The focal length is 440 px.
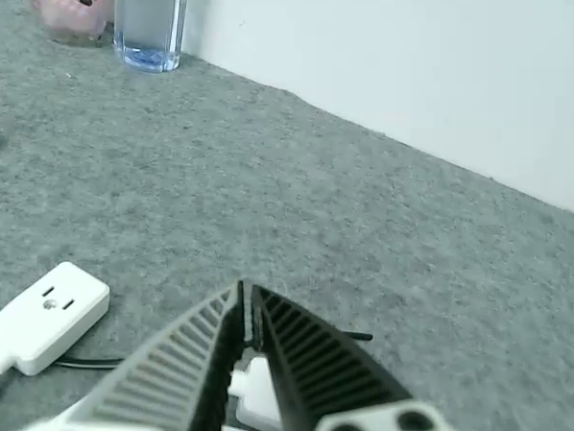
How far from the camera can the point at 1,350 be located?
0.590 ft

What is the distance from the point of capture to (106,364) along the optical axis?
0.205 m

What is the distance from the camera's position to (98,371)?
0.203 meters

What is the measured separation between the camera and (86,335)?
0.225m

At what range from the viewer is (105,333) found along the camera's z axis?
0.220 m

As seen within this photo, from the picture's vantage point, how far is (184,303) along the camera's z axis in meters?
0.245
